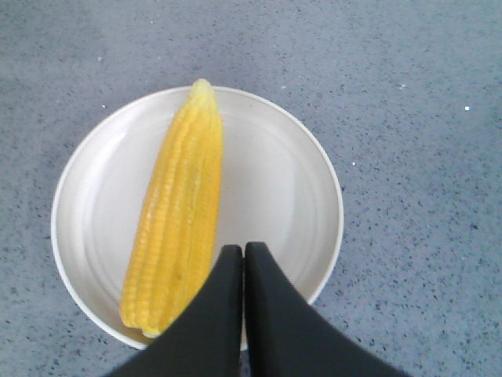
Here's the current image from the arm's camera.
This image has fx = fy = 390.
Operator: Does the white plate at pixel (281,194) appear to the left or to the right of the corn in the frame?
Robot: right
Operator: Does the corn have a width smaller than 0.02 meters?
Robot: no
